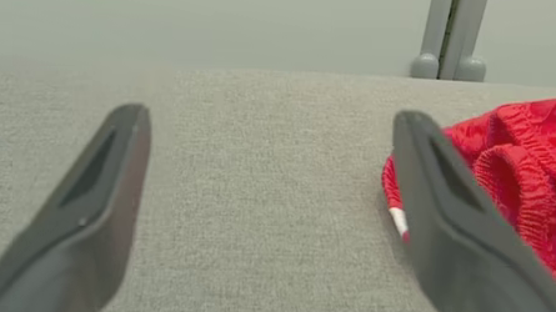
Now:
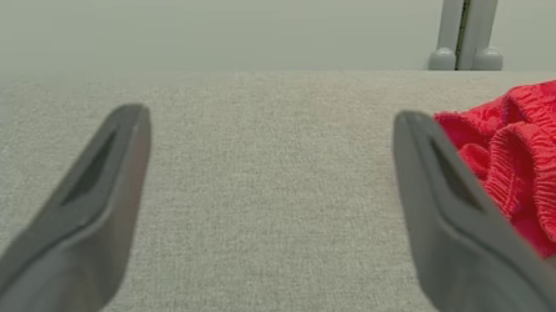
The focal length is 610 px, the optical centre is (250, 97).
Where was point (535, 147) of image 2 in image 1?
[522, 173]
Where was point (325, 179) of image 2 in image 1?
[297, 191]
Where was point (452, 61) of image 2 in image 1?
[435, 69]
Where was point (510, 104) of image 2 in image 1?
[497, 122]
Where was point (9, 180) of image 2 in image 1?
out of view
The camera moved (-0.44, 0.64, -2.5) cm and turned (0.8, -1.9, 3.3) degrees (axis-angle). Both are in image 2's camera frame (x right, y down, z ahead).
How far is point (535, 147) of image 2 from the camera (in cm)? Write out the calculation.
In image 1: (522, 173)
Lens distortion: small
With the camera's turn undone = (522, 173) rotated by (-0.8, 1.9, -3.3) degrees = (551, 166)
Shift in y = 166 − 147 = 19 px
Pixels from centre = 166 − 97 = 69 px
Depth = (focal length × move down − pixels from centre × move ahead) ÷ shift = (610 × 0.64 − 69 × (-2.5)) ÷ 19 = (390.4 − (-172.5)) ÷ 19 = 562.9 ÷ 19 = 29.6 cm
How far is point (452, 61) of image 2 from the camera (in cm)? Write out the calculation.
In image 1: (435, 69)
Lens distortion: small
With the camera's turn undone = (435, 69) rotated by (-0.8, 1.9, -3.3) degrees = (455, 66)
Shift in y = 66 − 61 = 5 px, too small to triangulate
Depth by eye ≈ 92.7 cm
